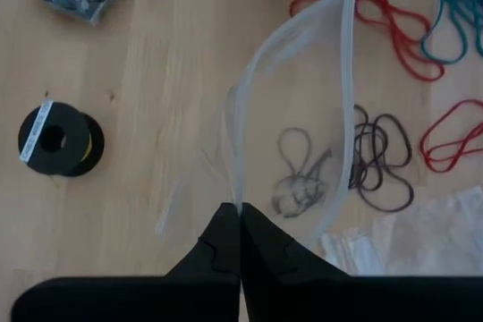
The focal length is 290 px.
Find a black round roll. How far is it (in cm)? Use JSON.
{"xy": [66, 151], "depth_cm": 25.9}
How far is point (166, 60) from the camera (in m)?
0.29
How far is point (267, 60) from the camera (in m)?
0.29
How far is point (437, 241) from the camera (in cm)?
25.9
